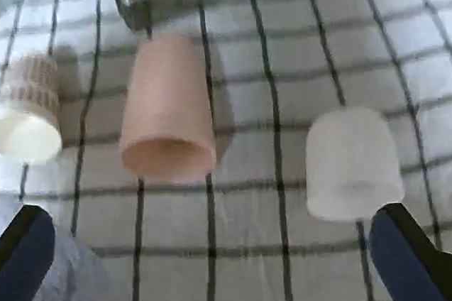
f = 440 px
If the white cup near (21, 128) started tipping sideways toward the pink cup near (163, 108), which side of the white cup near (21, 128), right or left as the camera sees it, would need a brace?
right

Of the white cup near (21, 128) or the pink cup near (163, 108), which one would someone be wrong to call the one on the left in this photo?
the pink cup

